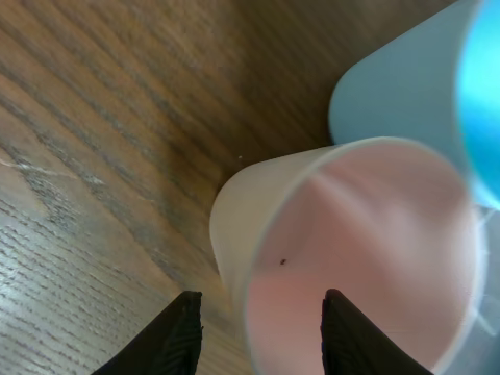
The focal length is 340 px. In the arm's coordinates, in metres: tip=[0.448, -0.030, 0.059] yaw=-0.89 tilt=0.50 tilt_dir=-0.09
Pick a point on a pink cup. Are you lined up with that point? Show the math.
Pink cup: pixel (324, 224)
Where the gripper would land: (200, 246)
Offset right in the picture ≈ 0.053 m
Offset up in the picture ≈ 0.011 m
Picture right, in the arm's axes = (cos(yaw), sin(yaw)) = (cos(-0.89), sin(-0.89)) = (0.629, -0.777)
Picture up, in the arm's axes = (-sin(yaw), cos(yaw)) = (0.777, 0.629)
Move = offset right * picture right + offset up * picture up = 0.053 * (0.629, -0.777) + 0.011 * (0.777, 0.629) = (0.042, -0.034) m
New position = tip + move = (0.448, -0.030) + (0.042, -0.034) = (0.490, -0.064) m
Length of the move = sqrt(0.042^2 + (-0.034)^2) = 0.054 m
Lined up (within 0.02 m)? 0.054 >= 0.02, so no
